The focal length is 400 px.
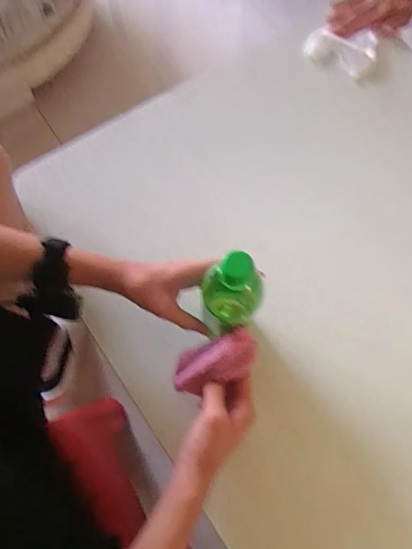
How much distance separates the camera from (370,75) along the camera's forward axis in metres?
0.759

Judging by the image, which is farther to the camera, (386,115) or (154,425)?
(386,115)

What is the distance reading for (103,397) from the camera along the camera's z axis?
877 millimetres

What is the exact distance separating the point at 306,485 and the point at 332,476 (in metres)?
0.034

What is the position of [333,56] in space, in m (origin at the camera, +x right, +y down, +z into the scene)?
(0.232, -0.398, 0.737)

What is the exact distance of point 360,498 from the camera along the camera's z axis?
0.478 m

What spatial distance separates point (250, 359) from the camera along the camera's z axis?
0.452 meters

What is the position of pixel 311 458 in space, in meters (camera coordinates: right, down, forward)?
(0.128, 0.223, 0.491)

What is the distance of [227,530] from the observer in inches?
18.23

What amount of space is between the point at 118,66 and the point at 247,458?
140.9 centimetres

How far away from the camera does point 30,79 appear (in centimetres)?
107.4

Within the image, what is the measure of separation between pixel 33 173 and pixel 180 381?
398 millimetres

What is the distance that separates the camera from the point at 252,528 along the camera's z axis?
0.464 m

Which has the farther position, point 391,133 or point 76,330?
point 76,330

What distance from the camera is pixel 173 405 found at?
51.4 cm

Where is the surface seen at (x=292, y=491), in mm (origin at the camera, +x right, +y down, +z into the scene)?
(101, 255, 476)

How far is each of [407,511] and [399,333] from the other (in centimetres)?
22.6

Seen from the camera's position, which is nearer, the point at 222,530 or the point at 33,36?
the point at 222,530

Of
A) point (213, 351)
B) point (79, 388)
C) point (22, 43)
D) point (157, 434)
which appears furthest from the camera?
point (22, 43)

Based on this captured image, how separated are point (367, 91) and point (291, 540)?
0.661 metres

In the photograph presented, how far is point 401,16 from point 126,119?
575 millimetres

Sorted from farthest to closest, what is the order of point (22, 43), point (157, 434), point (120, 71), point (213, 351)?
point (120, 71) → point (22, 43) → point (157, 434) → point (213, 351)

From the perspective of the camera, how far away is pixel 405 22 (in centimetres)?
80.2
